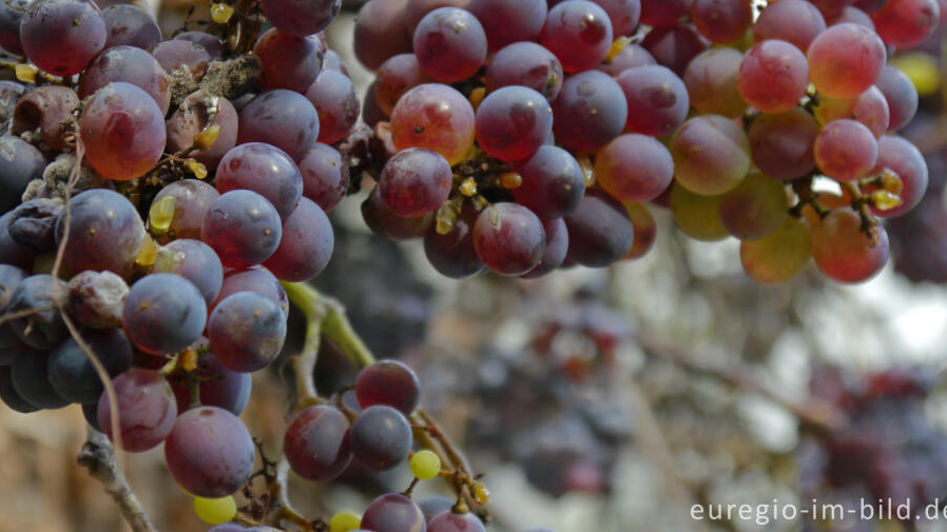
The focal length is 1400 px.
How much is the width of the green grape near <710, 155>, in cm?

1.6cm

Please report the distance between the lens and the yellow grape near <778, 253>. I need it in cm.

28.6cm

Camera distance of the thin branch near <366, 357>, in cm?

28.3cm

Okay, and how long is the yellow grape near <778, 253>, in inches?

0.6in

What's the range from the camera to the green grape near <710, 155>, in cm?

26.4cm

